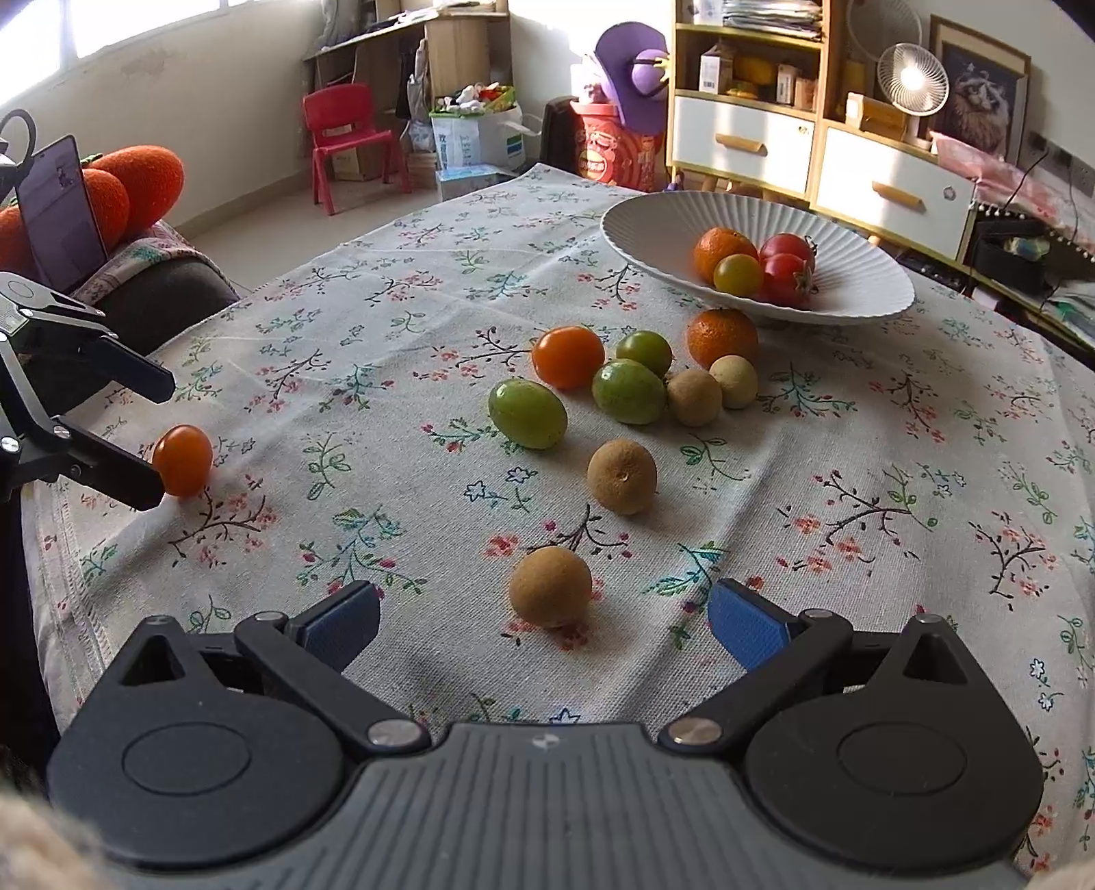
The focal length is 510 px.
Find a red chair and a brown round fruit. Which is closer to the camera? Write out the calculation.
Red chair: at (353, 141), depth ≈ 151.4 cm
Brown round fruit: at (549, 586), depth ≈ 14.1 cm
Compare the depths: 14.1 < 151.4
Closer to the camera: brown round fruit
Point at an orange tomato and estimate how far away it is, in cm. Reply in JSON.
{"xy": [182, 459], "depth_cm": 19.1}
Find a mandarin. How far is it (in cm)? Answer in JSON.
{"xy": [723, 337], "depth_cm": 23.7}
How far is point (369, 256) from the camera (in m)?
0.390
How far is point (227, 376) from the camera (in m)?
0.275
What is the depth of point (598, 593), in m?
0.166
